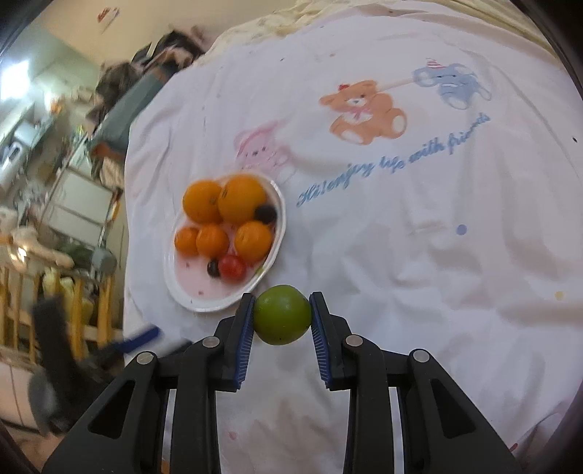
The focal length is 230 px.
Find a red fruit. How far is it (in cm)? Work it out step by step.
Location: (231, 265)
Edges: (232, 255), (232, 281)
Size in the image = 281 − 255 = 26 px
Real size ≈ 3.0 cm
Distance = focal length × real size / size in the image = 230 × 3.0 / 26 = 26.5 cm
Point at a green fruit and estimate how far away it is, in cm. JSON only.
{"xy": [282, 315], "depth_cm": 10.2}
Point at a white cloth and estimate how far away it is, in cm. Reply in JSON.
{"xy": [448, 245], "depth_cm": 16.1}
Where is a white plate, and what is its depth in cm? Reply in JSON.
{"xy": [221, 293], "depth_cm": 25.8}
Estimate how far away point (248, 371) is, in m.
0.212
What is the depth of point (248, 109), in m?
0.374
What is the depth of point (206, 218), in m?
0.287
